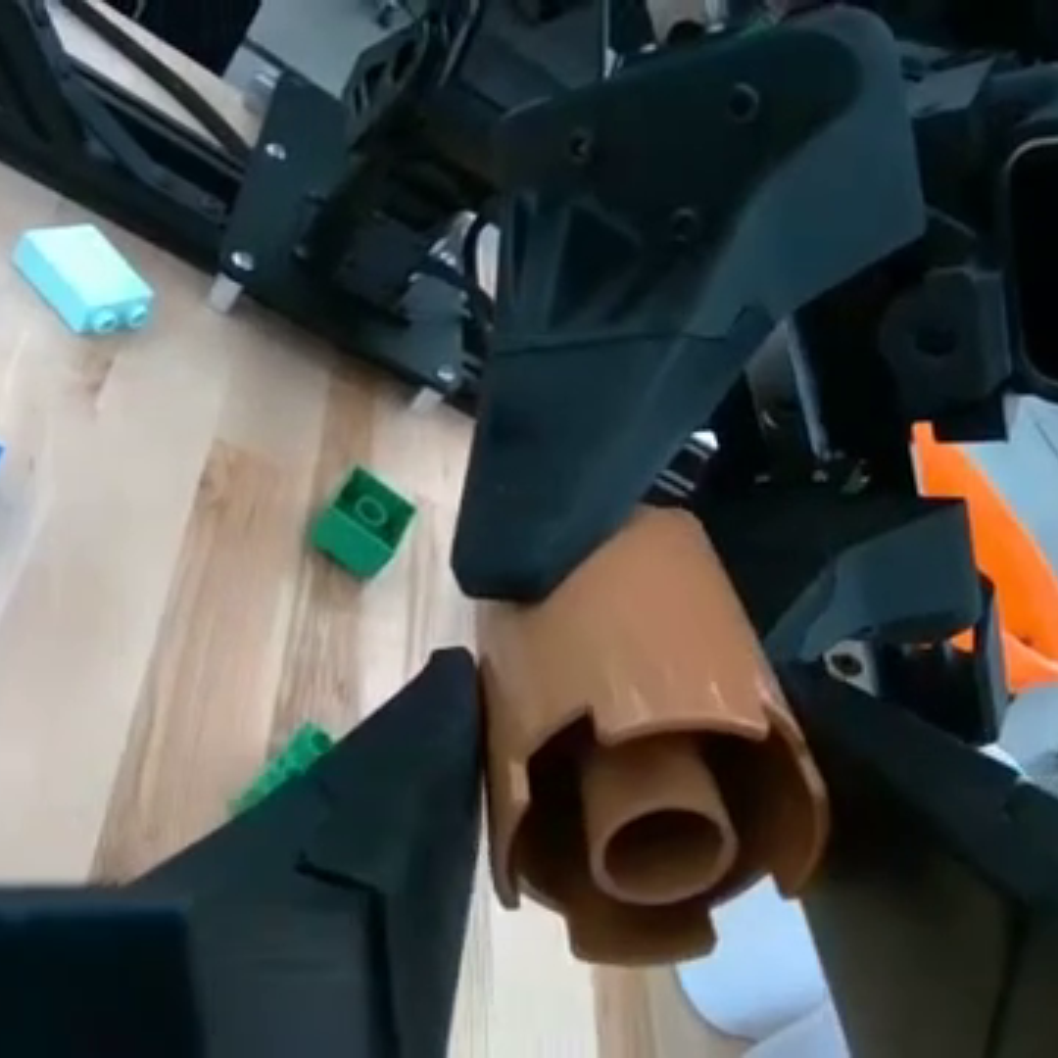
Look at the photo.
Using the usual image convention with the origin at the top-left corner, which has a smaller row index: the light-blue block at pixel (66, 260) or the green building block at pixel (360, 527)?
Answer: the light-blue block
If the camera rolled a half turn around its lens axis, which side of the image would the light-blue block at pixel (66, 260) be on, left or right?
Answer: right
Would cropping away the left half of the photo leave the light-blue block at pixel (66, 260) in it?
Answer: no
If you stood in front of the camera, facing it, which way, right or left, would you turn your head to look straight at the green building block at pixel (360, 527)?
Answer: right
